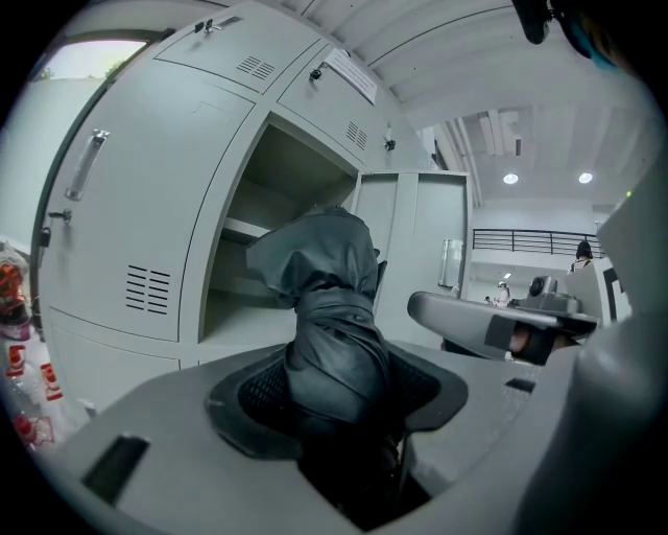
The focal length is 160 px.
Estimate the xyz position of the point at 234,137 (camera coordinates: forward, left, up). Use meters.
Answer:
(0.185, 0.162, 0.208)

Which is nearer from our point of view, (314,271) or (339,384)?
(339,384)

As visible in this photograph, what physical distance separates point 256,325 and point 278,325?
5.9cm

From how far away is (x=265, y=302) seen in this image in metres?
0.569

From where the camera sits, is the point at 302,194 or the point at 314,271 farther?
the point at 302,194

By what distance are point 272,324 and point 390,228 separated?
367 millimetres

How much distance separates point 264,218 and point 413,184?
0.559 m

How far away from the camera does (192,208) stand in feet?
0.555

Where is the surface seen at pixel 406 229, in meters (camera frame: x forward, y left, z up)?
(0.300, -0.146, 0.076)

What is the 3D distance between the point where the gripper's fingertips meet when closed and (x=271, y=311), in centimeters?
43.6

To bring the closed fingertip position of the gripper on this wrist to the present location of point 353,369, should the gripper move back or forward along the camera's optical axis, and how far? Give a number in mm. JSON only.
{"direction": "back", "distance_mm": 31}

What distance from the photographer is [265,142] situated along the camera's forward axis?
32.4 centimetres

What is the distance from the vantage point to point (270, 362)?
0.251 feet

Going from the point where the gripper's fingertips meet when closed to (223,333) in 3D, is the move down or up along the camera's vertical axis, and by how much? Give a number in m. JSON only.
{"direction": "down", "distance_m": 0.074}

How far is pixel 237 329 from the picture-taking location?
28.6cm

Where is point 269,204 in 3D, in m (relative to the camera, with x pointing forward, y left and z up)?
(0.613, 0.275, 0.264)

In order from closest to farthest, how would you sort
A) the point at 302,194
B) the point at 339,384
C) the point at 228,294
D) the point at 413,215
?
1. the point at 339,384
2. the point at 413,215
3. the point at 228,294
4. the point at 302,194

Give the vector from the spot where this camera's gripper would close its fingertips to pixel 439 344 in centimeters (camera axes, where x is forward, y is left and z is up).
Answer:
(13.2, -18.5, -9.0)

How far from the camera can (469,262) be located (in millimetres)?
236

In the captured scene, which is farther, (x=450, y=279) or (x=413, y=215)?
(x=413, y=215)

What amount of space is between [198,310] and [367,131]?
1.890 feet

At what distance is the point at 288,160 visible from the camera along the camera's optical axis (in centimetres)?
39.3

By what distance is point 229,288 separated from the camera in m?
0.549

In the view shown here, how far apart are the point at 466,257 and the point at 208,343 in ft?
1.534

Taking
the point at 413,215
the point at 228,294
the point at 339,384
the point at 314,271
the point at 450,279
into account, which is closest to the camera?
the point at 339,384

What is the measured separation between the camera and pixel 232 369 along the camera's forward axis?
6.2cm

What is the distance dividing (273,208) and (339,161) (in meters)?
0.400
